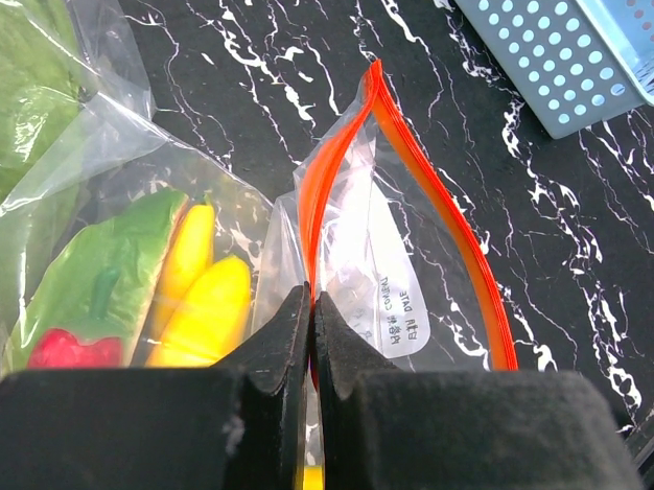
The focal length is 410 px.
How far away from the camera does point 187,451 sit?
2.9cm

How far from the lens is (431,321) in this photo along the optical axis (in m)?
0.293

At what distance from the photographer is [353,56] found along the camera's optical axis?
316mm

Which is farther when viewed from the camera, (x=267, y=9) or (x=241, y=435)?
(x=267, y=9)

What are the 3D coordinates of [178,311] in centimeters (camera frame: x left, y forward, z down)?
(7.2, 19.6, 3.2)

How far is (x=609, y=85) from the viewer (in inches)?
12.25

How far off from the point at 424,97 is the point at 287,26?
0.121 metres

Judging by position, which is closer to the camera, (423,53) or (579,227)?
(423,53)

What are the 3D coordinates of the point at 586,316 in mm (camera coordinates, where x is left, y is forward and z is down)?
(-221, 350, 61)

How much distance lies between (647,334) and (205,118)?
1.372 feet

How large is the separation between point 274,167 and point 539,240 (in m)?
0.233

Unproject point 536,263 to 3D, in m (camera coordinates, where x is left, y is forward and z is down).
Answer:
(-0.174, 0.341, 0.016)

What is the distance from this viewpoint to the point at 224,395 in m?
0.033

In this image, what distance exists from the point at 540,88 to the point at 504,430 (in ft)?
1.284

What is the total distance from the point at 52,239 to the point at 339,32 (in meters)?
0.248

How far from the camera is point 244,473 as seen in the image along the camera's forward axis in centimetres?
4.0

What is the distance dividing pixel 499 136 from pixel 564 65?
69mm

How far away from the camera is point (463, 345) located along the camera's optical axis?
29.9 centimetres

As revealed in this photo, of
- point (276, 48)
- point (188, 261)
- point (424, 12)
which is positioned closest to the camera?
point (188, 261)

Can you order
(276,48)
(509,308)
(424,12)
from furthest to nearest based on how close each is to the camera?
1. (424,12)
2. (509,308)
3. (276,48)

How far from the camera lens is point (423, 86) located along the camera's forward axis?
13.23 inches

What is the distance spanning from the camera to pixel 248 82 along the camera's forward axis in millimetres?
279

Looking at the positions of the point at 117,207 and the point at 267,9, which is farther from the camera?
the point at 267,9
